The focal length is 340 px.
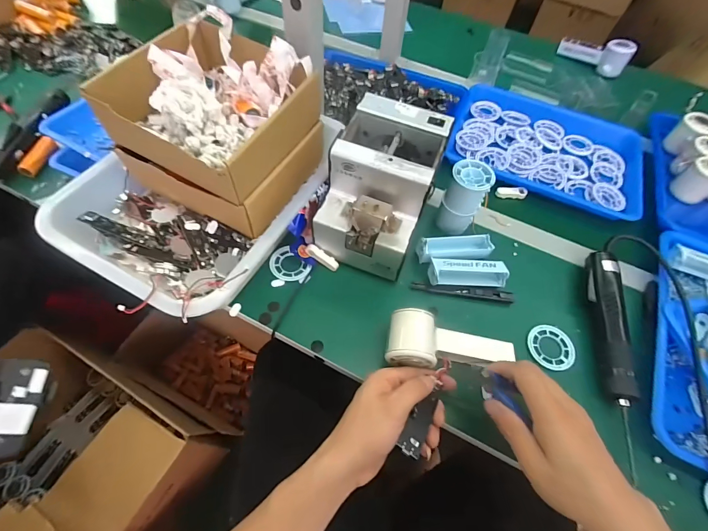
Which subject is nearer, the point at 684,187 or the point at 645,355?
the point at 645,355

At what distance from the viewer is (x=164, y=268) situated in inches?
16.04

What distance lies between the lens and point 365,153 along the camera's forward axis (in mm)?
399

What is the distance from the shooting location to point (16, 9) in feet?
2.407

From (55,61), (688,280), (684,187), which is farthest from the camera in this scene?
(55,61)

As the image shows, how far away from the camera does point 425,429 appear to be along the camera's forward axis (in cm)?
34.4

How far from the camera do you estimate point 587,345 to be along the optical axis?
44.0cm

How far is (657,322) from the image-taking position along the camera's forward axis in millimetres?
446

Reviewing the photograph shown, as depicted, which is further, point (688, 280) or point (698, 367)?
point (688, 280)

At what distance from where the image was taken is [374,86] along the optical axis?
0.653 m

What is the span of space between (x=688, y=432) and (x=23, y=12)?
1361 millimetres

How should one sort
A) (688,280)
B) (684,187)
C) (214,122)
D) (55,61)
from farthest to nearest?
(55,61), (684,187), (688,280), (214,122)

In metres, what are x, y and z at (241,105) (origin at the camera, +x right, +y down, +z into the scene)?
(-0.142, -0.203, 0.434)

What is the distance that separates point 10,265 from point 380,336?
0.733m

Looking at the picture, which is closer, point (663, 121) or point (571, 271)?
point (571, 271)

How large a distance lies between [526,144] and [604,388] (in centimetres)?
43.4

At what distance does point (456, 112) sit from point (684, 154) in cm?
40.4

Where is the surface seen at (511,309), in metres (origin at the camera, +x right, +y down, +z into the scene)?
(0.216, 0.061, 0.470)

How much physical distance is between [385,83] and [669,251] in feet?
1.806

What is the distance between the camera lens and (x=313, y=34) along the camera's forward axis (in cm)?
45.0

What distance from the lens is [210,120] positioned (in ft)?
1.279

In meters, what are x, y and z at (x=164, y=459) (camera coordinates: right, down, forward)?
(-0.391, 0.400, 0.705)

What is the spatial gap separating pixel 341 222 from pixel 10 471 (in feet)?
3.806
